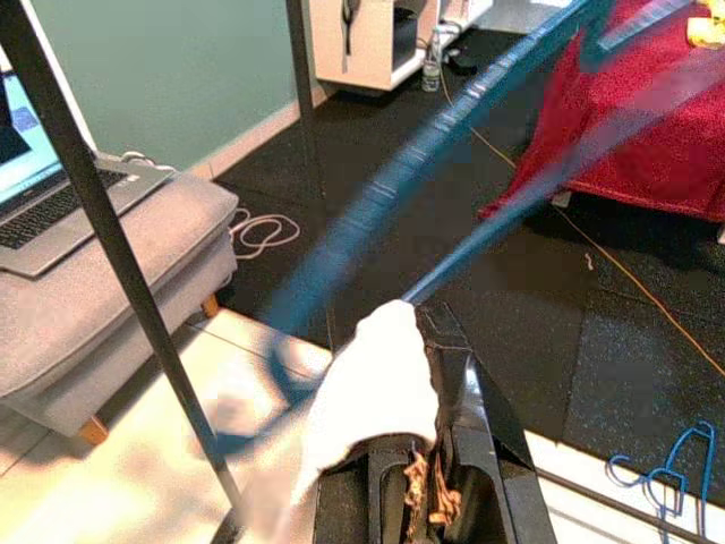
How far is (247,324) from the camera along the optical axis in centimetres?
113.7

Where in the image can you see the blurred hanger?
(419, 150)

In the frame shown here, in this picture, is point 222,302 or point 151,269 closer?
point 151,269

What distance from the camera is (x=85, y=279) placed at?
29.28 inches

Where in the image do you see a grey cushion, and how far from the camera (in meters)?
(103, 307), 0.729 meters

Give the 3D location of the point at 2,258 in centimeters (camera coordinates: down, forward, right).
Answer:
(-1.3, 75.1, -59.2)

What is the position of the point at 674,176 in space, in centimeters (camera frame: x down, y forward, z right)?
(-21.2, 107.1, 73.0)

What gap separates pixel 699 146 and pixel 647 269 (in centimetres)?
34.7

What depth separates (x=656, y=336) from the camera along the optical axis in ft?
3.52

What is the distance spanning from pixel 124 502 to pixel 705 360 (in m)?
1.24

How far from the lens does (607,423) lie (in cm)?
91.8

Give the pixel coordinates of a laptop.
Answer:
(68,198)

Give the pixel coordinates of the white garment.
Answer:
[368, 397]

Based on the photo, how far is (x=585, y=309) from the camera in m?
1.14

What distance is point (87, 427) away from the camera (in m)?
0.89

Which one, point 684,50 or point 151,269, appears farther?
point 684,50

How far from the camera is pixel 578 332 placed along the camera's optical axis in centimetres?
108.8

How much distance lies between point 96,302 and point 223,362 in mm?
384

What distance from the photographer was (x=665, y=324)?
1098mm

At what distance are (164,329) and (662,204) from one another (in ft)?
3.81
